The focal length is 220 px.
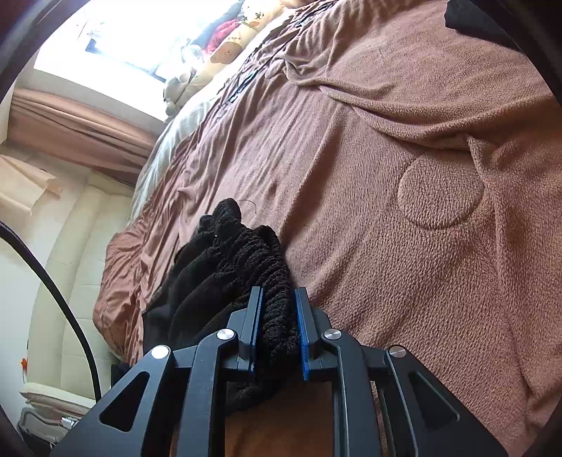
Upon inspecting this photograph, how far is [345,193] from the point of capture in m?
0.138

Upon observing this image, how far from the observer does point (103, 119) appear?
0.985 m

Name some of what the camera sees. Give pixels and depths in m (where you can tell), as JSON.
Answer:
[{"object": "pants", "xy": [228, 260]}, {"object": "cream upholstered wall", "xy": [63, 264]}, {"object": "blanket", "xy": [403, 175], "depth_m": 0.109}]

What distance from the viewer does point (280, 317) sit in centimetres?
10.8

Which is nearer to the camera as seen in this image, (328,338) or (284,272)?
(328,338)

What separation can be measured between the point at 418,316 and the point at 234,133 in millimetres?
384

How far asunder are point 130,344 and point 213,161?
70.1 centimetres

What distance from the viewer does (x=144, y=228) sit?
0.933 m

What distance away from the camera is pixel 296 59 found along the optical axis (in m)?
0.267

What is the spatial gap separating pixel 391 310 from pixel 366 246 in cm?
3.7

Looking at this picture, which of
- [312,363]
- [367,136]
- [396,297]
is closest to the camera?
[312,363]

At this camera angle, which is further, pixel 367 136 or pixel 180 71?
pixel 180 71

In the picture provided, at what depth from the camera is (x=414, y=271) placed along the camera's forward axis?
9.1 centimetres

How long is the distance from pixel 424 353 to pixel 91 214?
1.773 metres

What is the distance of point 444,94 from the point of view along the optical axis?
9.2 centimetres

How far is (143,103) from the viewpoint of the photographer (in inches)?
45.04

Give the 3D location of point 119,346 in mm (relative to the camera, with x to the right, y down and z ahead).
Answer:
(-674, 447, 697)

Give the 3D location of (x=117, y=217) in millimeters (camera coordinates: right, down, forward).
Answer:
(-1135, -159, 1284)
